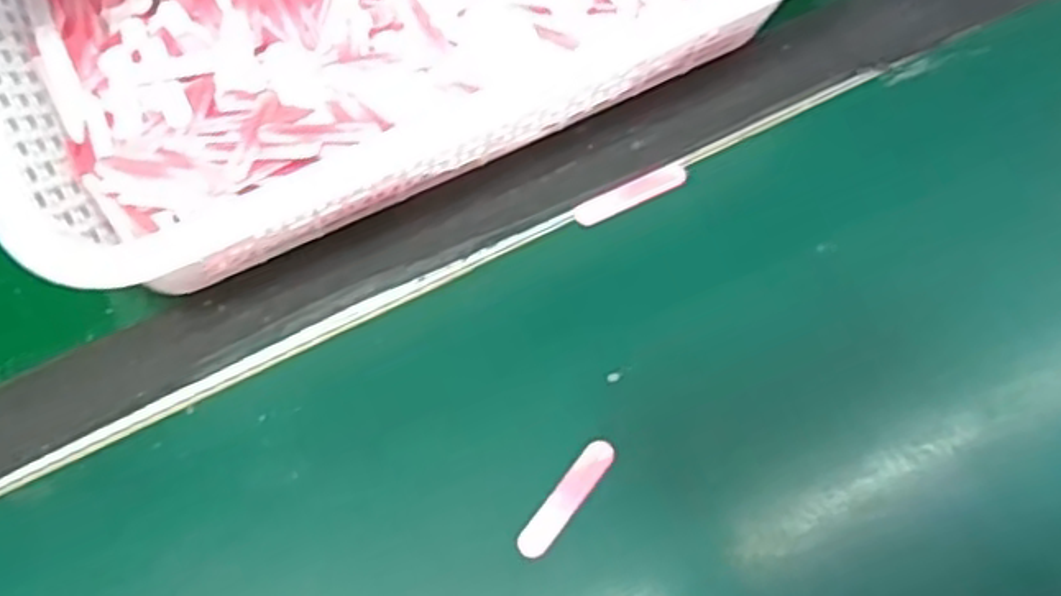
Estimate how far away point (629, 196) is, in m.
0.403
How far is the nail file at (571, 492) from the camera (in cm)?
35.1
